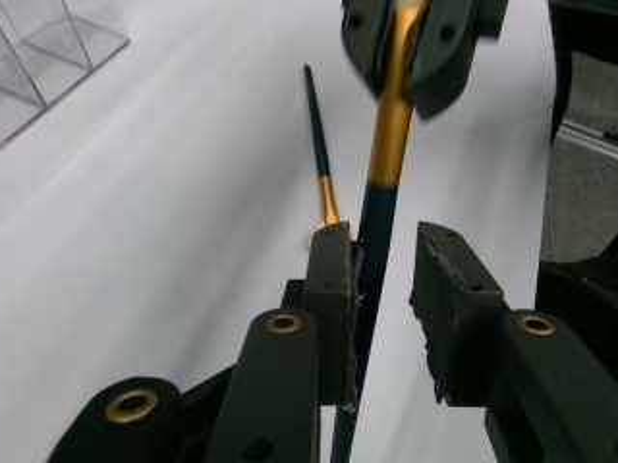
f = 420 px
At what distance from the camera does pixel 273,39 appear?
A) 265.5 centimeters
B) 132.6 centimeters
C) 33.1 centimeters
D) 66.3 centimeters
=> C) 33.1 centimeters
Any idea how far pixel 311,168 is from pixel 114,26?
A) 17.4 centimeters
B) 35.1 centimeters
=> A) 17.4 centimeters
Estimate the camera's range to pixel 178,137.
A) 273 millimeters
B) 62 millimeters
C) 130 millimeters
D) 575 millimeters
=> A) 273 millimeters
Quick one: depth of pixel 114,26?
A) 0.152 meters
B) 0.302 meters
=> B) 0.302 meters
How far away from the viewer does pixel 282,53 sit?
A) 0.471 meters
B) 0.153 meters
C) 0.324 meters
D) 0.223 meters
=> C) 0.324 meters
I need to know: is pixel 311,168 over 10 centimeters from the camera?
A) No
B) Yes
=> B) Yes
